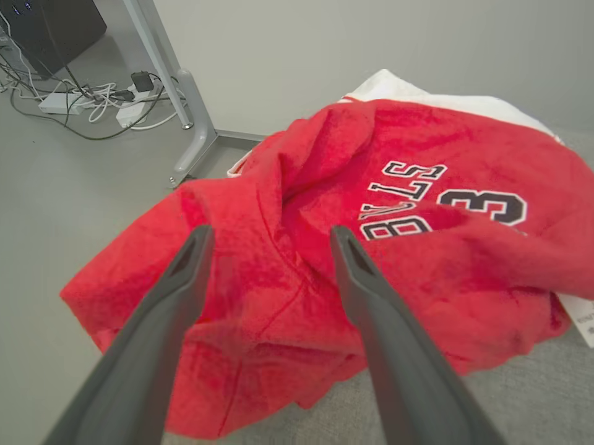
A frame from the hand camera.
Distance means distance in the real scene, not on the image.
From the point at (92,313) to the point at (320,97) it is 56.9 cm.
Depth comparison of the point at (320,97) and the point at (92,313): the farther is the point at (320,97).
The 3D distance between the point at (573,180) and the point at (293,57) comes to 52.7 cm.
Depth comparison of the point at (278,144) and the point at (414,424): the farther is the point at (278,144).
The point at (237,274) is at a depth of 11.1 cm.
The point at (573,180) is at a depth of 12.7 cm.
